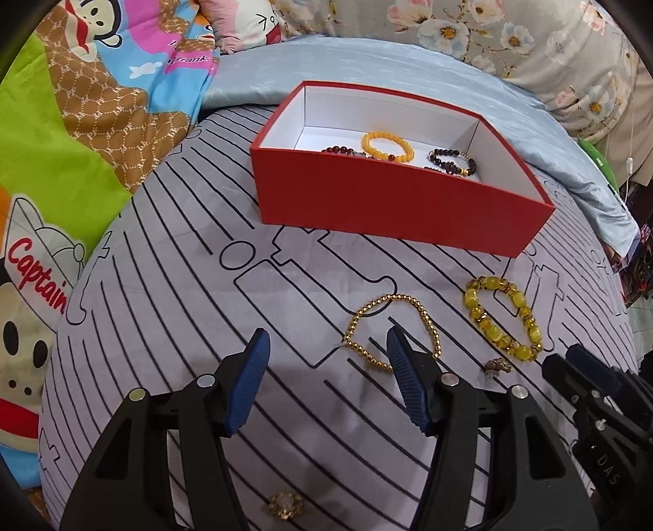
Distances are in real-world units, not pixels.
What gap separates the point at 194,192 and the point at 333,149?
0.144 meters

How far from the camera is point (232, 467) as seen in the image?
0.307 feet

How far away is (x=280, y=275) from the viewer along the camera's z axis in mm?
160

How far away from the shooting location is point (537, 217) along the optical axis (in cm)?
13.9

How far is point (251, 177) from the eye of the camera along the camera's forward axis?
216mm

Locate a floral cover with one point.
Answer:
(509, 36)

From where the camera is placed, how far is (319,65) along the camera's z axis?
0.387 metres

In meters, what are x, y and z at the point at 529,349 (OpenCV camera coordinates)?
(0.148, 0.061, 0.131)

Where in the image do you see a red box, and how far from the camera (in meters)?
[391, 204], 0.156 meters

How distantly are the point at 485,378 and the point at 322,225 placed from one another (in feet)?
0.514

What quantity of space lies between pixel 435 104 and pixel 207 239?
0.286 meters

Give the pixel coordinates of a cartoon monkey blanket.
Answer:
(61, 143)

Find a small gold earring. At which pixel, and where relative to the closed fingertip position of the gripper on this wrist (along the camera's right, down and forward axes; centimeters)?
(495,366), offset (10.6, 2.9, -0.8)

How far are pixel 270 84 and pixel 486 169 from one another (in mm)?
317

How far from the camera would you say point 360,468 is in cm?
9.9

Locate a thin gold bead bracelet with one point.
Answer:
(426, 317)

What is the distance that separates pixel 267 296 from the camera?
0.497 feet

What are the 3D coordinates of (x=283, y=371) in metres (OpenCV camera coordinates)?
(-0.024, 0.058, 0.127)

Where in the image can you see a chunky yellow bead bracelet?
(504, 319)

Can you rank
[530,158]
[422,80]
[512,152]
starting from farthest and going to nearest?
[422,80], [530,158], [512,152]

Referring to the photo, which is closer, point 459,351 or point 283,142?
point 459,351

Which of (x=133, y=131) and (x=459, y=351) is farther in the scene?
(x=133, y=131)

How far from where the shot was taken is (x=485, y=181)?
0.777 ft
